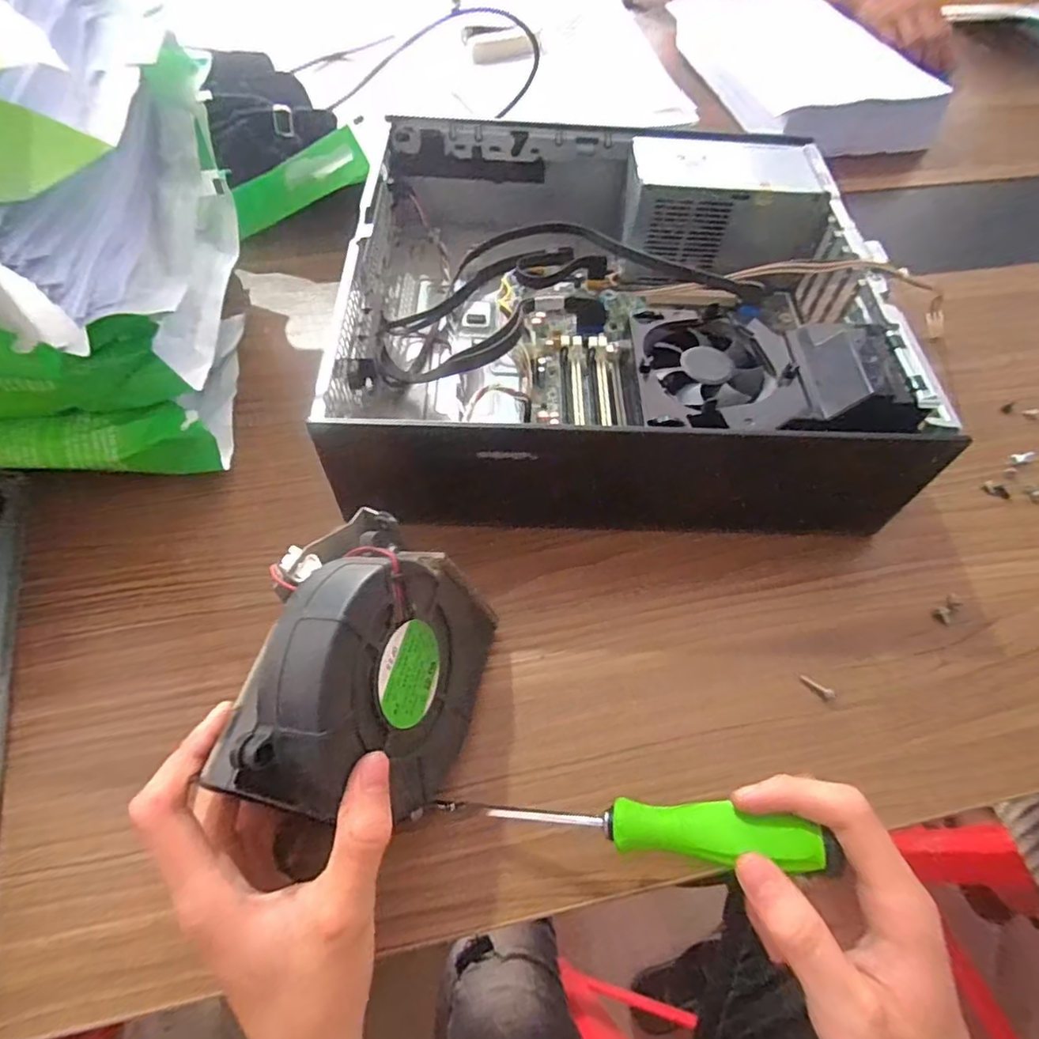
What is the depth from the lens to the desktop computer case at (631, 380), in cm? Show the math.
Edges: (311, 402), (968, 437)
Physical size across the view ≈ 49.7 cm
Apparent size = √((968 − 311)² + (437 − 402)²) = 658 px
Focal length ≈ 590 px
Depth = focal length × physical size / apparent size = 590 × 49.7 / 658 = 44.6 cm
